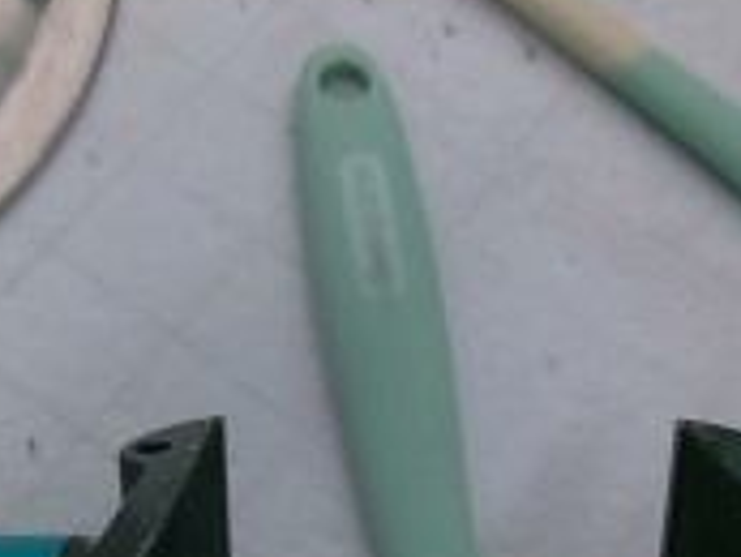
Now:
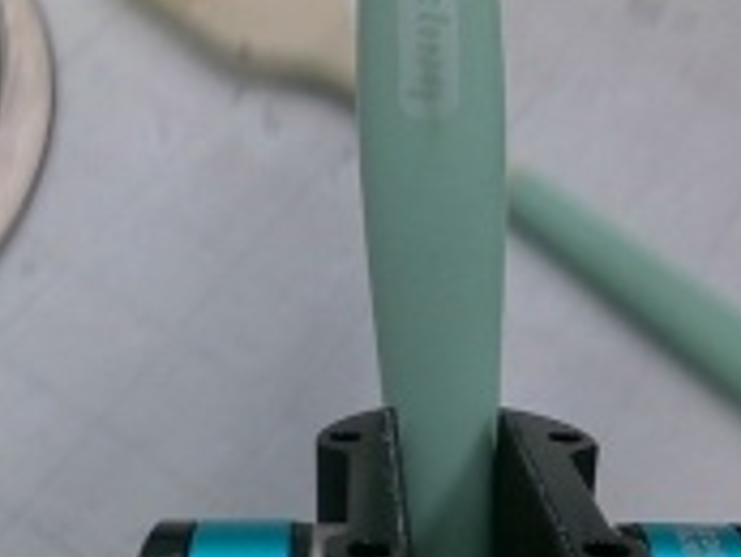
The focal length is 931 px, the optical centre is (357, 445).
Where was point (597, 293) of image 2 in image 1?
[734, 193]
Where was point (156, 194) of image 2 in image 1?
[233, 74]
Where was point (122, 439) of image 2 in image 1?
[198, 352]
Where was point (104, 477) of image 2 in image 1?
[179, 395]
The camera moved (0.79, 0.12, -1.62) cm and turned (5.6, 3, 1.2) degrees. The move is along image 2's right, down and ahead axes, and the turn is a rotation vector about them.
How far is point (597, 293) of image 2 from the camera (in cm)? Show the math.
Match in image 1: (734, 193)
Lens distortion: small
With the camera's turn undone = (734, 193) rotated by (-5.6, -3, -1.2) degrees = (667, 285)
Parallax in x = 667 − 597 = 70 px
Pixels from centre = 667 − 357 = 310 px
Depth = (focal length × move right − pixels from centre × move ahead) ÷ parallax = (931 × 0.79 − 310 × (-1.62)) ÷ 70 = (735.49 − (-502.2)) ÷ 70 = 1237.69 ÷ 70 = 17.7 cm
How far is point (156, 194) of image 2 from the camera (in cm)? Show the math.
Match in image 1: (233, 74)
Lens distortion: small
With the camera's turn undone = (233, 74) rotated by (-5.6, -3, -1.2) degrees = (181, 176)
Parallax in x = 181 − 156 = 25 px
Pixels from centre = 181 − 357 = -176 px
Depth = (focal length × move right − pixels from centre × move ahead) ÷ parallax = (931 × 0.79 − (-176) × (-1.62)) ÷ 25 = (735.49 − 285.12) ÷ 25 = 450.37 ÷ 25 = 18.0 cm
